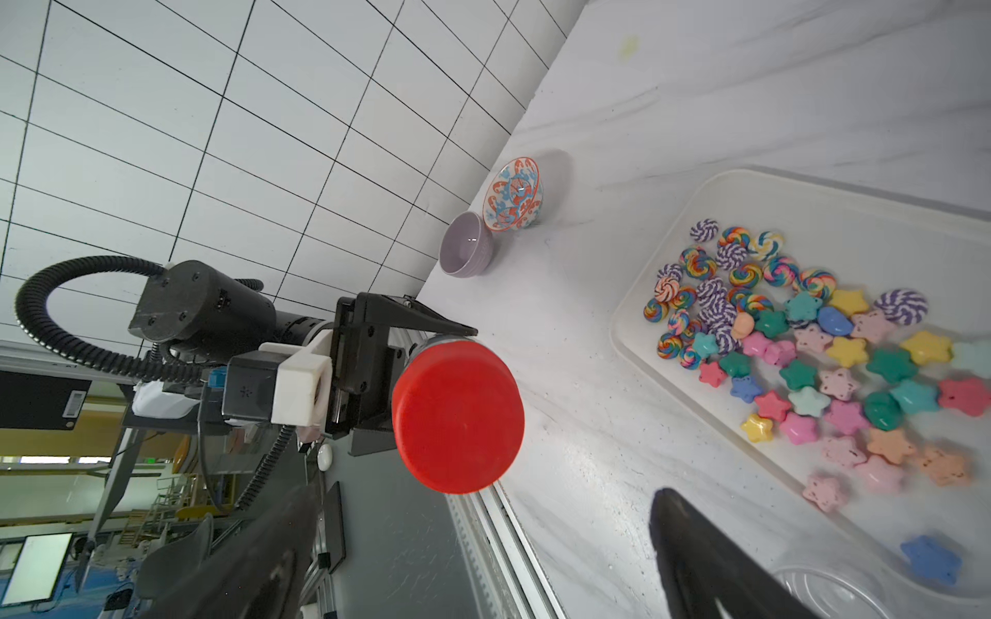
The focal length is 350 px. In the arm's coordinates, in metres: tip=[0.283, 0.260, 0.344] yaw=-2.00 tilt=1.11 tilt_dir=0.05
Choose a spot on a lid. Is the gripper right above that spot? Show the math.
Lid: at (456, 394)
Going straight down, the gripper lands at: (731, 499)
Error right in the image ≈ -0.049 m
Error up in the image ≈ 0.042 m
Image right, in the arm's axes = (cos(yaw), sin(yaw)) = (cos(-2.00), sin(-2.00)) = (-0.416, -0.909)
Image up, in the arm's axes = (-sin(yaw), cos(yaw)) = (0.909, -0.416)
Move = error right × image right + error up × image up = -0.049 × (-0.416, -0.909) + 0.042 × (0.909, -0.416) = (0.059, 0.027) m
Goal = tip + move = (0.283, 0.260) + (0.059, 0.027) = (0.342, 0.287) m
Length of the move = √(0.059² + 0.027²) = 0.065 m
Lined up (within 0.02 m)? 0.065 ≥ 0.02, so no
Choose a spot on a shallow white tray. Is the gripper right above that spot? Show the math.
Shallow white tray: at (885, 243)
Going straight down, the gripper lands at: (731, 499)
Error right in the image ≈ 0.156 m
Error up in the image ≈ 0.176 m
Image right, in the arm's axes = (cos(yaw), sin(yaw)) = (cos(-2.00), sin(-2.00)) = (-0.416, -0.909)
Image up, in the arm's axes = (-sin(yaw), cos(yaw)) = (0.909, -0.416)
Move = error right × image right + error up × image up = 0.156 × (-0.416, -0.909) + 0.176 × (0.909, -0.416) = (0.095, -0.215) m
Goal = tip + move = (0.283, 0.260) + (0.095, -0.215) = (0.378, 0.045) m
Length of the move = √(0.095² + (-0.215)²) = 0.235 m
Lined up (within 0.02 m)? 0.235 ≥ 0.02, so no
